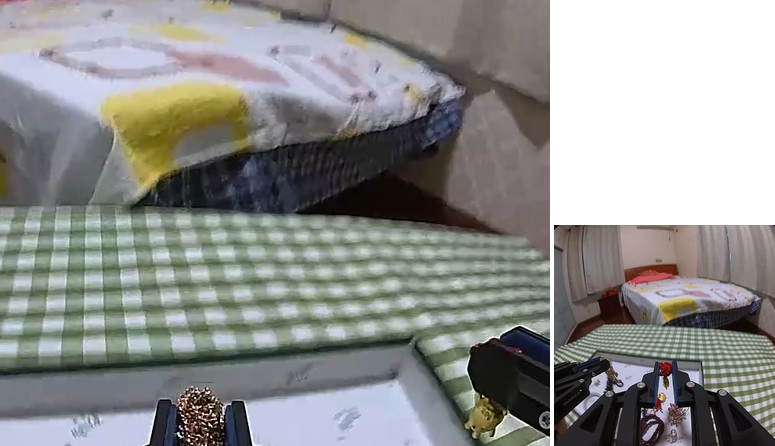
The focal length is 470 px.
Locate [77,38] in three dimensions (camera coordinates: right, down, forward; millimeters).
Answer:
(-337, -348, 756)

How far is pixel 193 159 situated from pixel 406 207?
1253 mm

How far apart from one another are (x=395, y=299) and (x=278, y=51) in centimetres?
74.5

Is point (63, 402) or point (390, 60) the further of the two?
point (390, 60)

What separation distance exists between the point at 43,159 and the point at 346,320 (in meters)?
0.371

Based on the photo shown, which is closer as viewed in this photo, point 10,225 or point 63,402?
point 63,402

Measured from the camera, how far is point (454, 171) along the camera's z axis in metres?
1.677

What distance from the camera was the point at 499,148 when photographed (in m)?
1.557

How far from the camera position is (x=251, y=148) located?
0.617m

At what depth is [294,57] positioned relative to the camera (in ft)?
3.211

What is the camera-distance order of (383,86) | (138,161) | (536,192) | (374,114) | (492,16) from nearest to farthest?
(138,161) < (374,114) < (383,86) < (492,16) < (536,192)

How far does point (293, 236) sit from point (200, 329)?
0.176 metres

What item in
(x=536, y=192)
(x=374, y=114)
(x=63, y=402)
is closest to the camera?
(x=63, y=402)

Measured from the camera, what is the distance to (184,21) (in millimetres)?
1190

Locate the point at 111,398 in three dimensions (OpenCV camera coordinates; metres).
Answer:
(-0.085, 0.091, 0.223)

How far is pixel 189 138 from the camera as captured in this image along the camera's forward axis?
52.8 cm

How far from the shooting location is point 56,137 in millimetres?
462

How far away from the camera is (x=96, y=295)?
0.328 metres

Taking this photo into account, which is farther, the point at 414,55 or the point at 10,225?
the point at 414,55

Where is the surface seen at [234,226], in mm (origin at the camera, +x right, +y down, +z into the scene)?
(-39, 3, 458)

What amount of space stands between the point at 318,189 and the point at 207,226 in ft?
1.569

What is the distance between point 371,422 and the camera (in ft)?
0.851

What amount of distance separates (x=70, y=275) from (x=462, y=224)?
5.240 feet
